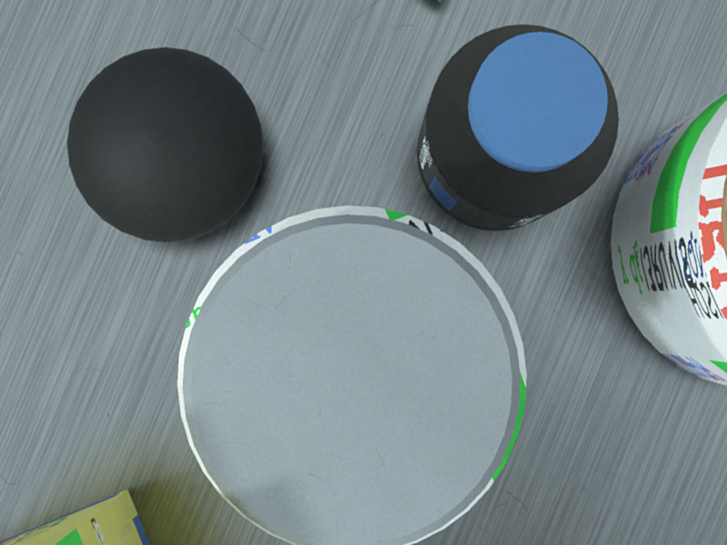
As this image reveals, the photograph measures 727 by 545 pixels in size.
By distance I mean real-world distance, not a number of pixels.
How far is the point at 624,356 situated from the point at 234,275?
16.7cm

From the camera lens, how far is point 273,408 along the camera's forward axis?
32.9 cm

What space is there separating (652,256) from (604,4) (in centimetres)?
10.3

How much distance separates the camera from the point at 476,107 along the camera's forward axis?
0.346m

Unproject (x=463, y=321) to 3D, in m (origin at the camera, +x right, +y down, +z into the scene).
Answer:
(0.021, 0.010, 0.330)

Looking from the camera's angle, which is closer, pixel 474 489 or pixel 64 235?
pixel 474 489

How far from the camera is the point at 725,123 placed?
33.6cm

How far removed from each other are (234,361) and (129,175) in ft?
0.318

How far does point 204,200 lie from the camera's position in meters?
0.416

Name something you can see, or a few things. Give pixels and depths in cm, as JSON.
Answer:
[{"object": "jar", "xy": [352, 379], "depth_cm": 33.0}]

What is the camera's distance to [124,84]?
1.352ft

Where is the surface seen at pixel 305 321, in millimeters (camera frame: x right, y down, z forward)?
(-12, 10, 330)

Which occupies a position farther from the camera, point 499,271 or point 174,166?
point 499,271

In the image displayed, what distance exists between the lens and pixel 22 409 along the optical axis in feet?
1.504

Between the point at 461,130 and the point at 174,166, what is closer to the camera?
the point at 461,130

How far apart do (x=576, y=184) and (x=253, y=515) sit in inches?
4.44

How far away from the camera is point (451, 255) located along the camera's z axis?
0.331m

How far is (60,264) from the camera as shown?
0.459 metres
